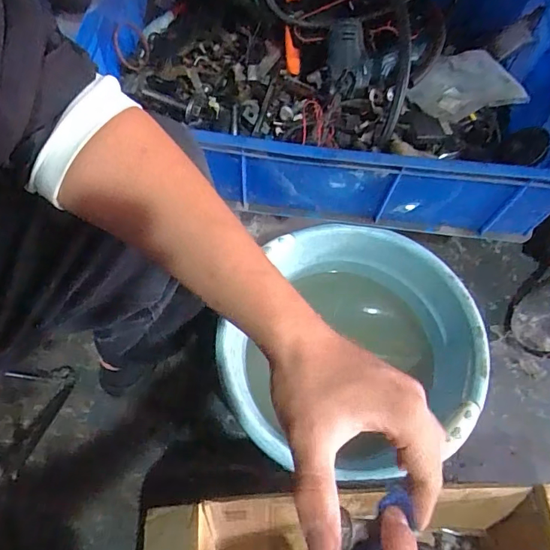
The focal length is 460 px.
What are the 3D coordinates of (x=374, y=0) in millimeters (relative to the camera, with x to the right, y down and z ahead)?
(152, -421, 711)

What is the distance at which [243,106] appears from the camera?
0.752 meters

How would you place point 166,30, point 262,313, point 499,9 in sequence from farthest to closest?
point 166,30 → point 499,9 → point 262,313

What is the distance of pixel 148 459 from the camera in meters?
0.745

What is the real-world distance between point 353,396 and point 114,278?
24.3 centimetres

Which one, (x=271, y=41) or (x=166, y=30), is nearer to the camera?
(x=271, y=41)

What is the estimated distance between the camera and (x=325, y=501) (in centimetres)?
21.8

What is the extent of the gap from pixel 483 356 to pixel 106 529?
0.609 m

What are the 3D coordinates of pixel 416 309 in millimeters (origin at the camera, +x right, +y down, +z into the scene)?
(234, 57, 766)

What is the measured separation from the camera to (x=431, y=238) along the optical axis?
0.895m

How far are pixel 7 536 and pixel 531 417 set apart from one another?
0.829 meters

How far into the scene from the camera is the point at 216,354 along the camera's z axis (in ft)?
2.177

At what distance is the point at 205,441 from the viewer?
0.755 metres

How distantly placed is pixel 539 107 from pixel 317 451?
71.0 centimetres

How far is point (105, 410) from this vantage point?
77.6cm

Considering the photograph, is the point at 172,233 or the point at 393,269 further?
the point at 393,269

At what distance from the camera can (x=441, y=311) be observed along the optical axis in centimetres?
73.8

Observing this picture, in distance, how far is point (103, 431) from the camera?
763 mm

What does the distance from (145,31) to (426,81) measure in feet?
1.590

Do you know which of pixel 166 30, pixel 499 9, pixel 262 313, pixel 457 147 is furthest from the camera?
pixel 166 30

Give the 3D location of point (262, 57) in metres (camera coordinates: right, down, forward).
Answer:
(-0.020, -0.356, 0.760)

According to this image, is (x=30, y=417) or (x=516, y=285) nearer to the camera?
(x=30, y=417)

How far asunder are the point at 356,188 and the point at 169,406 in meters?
0.468
